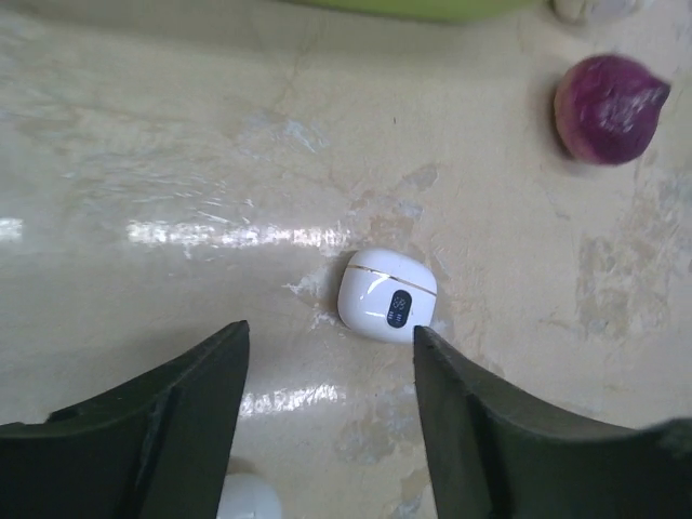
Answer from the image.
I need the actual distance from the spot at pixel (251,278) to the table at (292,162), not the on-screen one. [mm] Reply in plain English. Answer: The spot at pixel (251,278) and the table at (292,162) sit about 60 millimetres from each other.
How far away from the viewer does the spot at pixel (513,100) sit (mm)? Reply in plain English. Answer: The spot at pixel (513,100) appears at a camera distance of 287 millimetres.
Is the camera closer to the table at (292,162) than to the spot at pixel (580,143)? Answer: yes
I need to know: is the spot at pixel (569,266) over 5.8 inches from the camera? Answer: yes
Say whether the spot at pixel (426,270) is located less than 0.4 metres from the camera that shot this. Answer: yes
